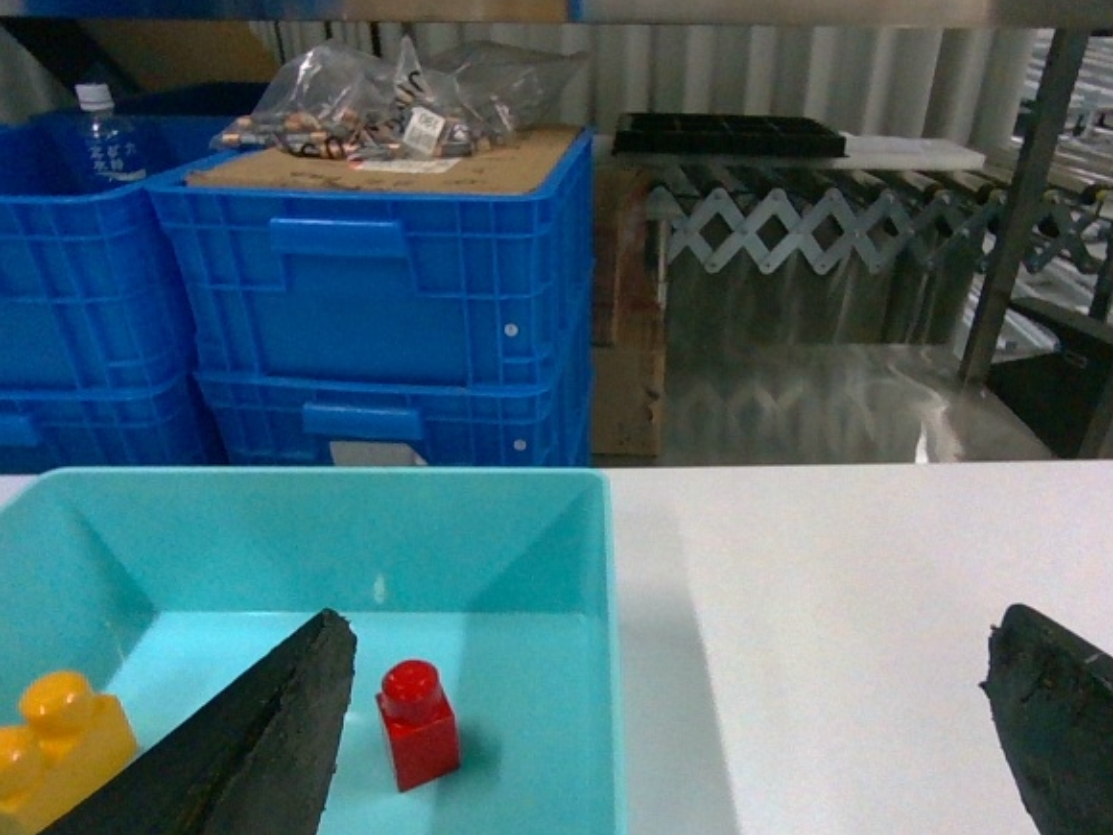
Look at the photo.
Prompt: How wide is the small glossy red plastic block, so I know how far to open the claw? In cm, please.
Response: roughly 3 centimeters

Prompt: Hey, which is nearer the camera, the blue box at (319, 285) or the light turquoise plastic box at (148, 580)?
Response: the light turquoise plastic box

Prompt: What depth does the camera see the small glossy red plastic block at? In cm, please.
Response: roughly 35 centimeters

